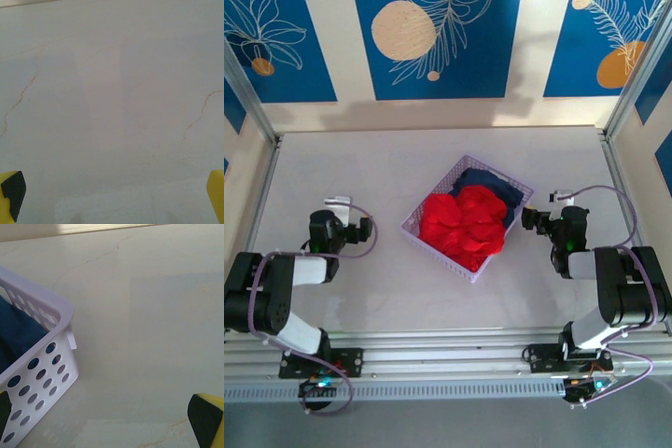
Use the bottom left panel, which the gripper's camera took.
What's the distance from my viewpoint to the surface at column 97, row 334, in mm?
209 millimeters

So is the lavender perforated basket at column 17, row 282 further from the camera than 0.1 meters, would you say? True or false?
True

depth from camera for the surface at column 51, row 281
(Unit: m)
0.280 meters

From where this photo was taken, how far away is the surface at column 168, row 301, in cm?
23.6 centimeters

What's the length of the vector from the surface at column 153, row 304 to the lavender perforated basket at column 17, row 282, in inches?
6.2 inches

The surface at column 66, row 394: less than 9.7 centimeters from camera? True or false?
False

